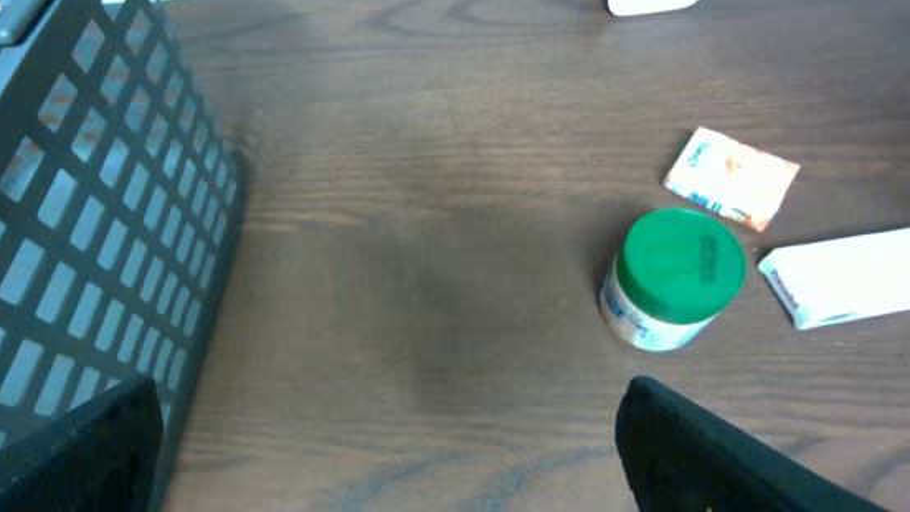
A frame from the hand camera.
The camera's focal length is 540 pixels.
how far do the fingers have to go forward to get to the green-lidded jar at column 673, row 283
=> 7.3 inches from the fingertips.
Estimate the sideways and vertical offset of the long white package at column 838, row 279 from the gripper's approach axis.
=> Shift 11.6 inches right and 4.6 inches down.
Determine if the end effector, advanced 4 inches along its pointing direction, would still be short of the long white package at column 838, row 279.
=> yes
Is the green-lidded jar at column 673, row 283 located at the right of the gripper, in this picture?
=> yes
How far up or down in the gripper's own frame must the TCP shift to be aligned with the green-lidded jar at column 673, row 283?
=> You'd move 3.8 inches down.
